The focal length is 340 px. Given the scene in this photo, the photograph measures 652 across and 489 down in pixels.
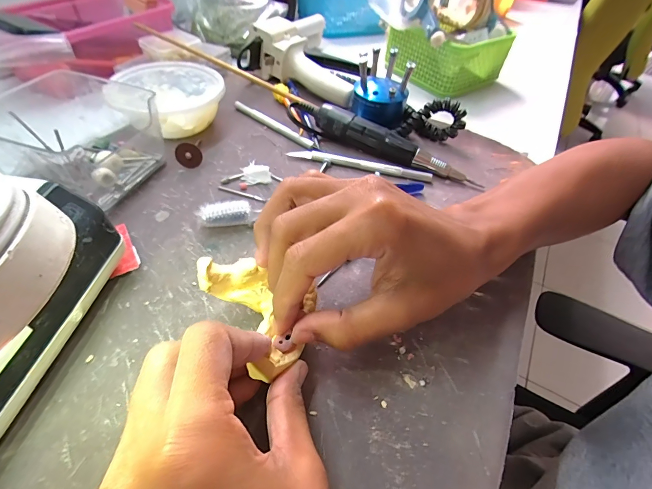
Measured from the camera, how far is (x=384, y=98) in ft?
1.138

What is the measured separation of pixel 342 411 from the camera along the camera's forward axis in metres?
0.183

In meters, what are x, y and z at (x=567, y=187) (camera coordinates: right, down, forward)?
(0.177, -0.041, 0.245)

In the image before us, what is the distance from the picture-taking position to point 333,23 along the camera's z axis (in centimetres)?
55.6

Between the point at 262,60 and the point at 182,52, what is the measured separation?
3.67 inches

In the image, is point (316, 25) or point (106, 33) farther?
point (316, 25)

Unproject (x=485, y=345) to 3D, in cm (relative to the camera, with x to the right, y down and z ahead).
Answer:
(10.2, 6.5, 21.5)

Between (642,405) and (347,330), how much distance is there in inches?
10.78

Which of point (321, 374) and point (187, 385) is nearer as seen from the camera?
point (187, 385)

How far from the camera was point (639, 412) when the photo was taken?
26.9 centimetres

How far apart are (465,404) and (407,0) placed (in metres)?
0.473

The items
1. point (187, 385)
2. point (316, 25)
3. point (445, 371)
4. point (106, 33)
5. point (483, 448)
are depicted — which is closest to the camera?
point (187, 385)

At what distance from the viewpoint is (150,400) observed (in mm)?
122

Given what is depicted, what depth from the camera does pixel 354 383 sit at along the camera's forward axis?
7.60 inches

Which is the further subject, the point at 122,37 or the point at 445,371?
the point at 122,37

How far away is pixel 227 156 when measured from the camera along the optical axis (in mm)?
326

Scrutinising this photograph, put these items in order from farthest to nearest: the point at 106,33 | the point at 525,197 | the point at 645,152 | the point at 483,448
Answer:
the point at 106,33 → the point at 645,152 → the point at 525,197 → the point at 483,448

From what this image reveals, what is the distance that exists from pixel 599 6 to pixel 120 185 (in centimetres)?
122.6

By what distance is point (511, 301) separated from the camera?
9.37 inches

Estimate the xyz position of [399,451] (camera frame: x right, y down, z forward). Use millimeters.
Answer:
(37, 106, 172)

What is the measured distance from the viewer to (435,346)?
0.211 meters

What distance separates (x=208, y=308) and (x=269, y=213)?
0.078m

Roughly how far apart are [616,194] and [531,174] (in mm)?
72
